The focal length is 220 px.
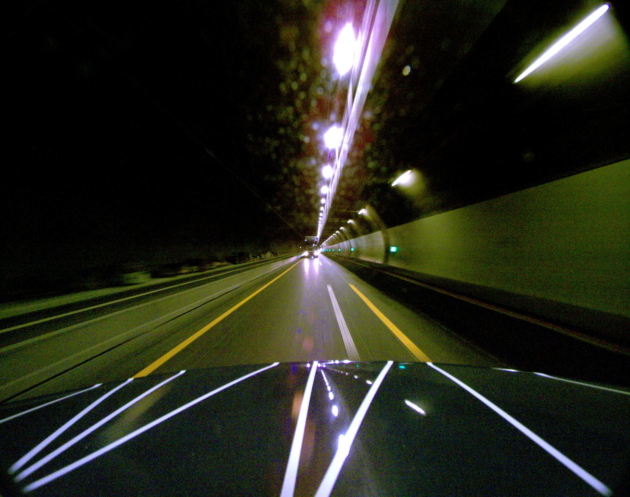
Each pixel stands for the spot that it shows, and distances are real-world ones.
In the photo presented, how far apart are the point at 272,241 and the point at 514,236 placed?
156 feet

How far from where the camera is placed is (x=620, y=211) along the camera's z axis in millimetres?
4338

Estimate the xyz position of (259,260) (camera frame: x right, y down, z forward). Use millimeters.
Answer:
(-9286, 1501, 36101)

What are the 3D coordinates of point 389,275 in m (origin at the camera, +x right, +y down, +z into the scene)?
(4.24, 1.42, 12.82)

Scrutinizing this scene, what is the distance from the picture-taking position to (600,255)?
15.4ft

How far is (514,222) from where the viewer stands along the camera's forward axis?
21.7ft

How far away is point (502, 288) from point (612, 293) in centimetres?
259

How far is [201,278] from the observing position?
46.5ft

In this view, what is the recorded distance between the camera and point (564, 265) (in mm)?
5396

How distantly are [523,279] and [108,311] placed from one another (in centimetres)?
1234

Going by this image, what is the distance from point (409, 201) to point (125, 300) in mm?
13605

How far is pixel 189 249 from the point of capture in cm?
1877

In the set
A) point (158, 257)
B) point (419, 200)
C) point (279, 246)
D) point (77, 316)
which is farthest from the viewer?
point (279, 246)

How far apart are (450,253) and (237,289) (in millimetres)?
9506

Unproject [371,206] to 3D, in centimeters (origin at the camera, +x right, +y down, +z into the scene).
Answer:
(447, -354, 1771)

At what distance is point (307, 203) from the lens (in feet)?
102

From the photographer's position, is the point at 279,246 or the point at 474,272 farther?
the point at 279,246

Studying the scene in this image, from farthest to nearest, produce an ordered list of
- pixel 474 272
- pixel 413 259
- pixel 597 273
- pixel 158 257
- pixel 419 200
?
pixel 158 257, pixel 413 259, pixel 419 200, pixel 474 272, pixel 597 273

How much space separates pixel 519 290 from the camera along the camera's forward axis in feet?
21.2

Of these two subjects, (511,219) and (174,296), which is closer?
(511,219)

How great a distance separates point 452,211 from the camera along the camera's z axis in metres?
9.27

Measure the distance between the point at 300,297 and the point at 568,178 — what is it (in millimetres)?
7554

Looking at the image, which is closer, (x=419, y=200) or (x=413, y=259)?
(x=419, y=200)
